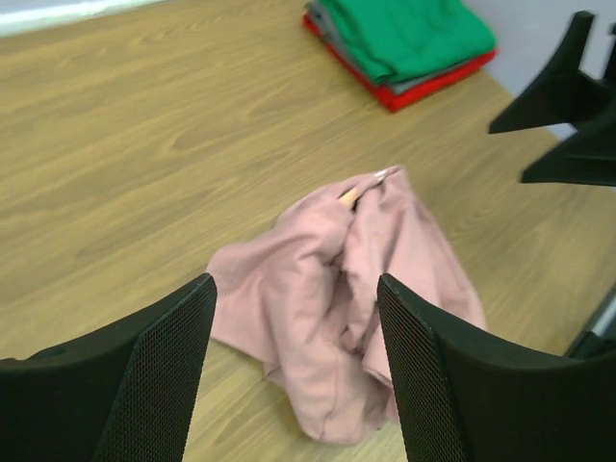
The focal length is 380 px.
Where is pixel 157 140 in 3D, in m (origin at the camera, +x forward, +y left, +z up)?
(0.435, 0.178, 0.111)

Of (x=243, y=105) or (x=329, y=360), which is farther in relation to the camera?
(x=243, y=105)

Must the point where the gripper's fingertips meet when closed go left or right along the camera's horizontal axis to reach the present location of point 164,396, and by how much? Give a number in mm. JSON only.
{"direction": "left", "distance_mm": 33}

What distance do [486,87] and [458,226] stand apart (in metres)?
0.308

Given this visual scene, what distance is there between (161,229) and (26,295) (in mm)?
128

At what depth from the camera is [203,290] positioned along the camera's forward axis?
13.4cm

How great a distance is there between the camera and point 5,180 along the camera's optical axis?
0.371 meters

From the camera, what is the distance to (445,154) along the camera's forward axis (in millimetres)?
542

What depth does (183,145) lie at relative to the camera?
0.440 metres

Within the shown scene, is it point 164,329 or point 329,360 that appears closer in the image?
point 164,329

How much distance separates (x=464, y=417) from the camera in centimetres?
6.8

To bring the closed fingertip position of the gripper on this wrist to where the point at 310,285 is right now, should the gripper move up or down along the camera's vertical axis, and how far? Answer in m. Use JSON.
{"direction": "down", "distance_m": 0.024}

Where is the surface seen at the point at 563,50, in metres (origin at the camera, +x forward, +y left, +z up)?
(0.339, -0.230, 0.168)

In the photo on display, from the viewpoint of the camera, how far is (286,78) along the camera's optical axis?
53.1cm

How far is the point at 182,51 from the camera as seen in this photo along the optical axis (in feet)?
1.662

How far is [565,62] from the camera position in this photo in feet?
1.126

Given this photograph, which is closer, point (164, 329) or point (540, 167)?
point (164, 329)

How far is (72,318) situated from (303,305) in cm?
20.7

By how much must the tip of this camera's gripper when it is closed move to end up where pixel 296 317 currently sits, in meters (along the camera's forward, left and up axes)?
(0.164, 0.005, -0.049)

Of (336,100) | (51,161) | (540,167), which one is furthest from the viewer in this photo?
(336,100)

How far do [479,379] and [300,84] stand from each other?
1.742 feet

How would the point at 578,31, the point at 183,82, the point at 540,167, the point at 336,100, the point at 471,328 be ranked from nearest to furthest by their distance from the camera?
the point at 471,328
the point at 540,167
the point at 578,31
the point at 183,82
the point at 336,100

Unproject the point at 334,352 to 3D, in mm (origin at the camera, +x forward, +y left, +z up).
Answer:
(324, -21, -101)

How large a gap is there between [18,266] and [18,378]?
367 mm

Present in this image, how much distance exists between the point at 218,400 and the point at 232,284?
10.3 cm

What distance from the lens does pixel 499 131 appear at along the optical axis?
0.388 m

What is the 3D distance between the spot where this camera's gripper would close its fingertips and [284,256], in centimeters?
17.8
